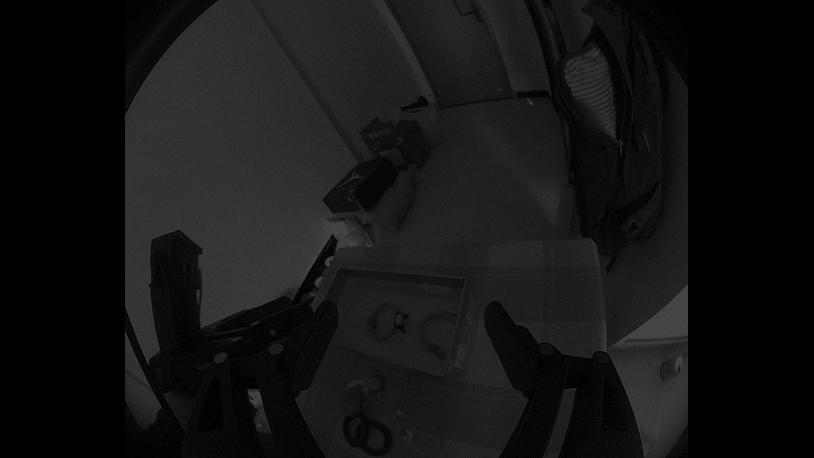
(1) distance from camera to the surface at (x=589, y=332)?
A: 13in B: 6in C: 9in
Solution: B
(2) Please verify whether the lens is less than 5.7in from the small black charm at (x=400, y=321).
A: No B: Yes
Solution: A
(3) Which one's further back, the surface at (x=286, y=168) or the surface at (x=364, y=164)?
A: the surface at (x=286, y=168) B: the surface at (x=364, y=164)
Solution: B
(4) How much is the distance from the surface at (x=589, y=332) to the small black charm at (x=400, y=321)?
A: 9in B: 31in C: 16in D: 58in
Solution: A
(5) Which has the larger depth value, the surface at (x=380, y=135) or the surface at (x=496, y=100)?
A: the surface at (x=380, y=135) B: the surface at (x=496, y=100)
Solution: B
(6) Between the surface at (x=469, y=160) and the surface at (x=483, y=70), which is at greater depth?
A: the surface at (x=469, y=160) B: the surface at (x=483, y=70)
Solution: B
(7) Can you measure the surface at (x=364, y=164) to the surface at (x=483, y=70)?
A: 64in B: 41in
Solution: A
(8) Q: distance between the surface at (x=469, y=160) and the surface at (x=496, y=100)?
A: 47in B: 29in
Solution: A
